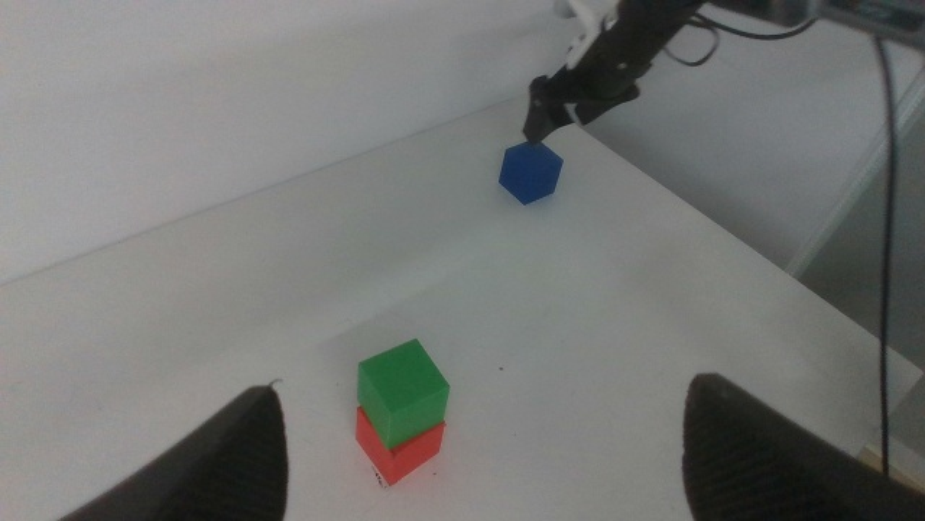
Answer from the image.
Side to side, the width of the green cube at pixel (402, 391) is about 6.3 cm.
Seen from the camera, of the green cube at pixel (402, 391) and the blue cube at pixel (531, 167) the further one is the blue cube.
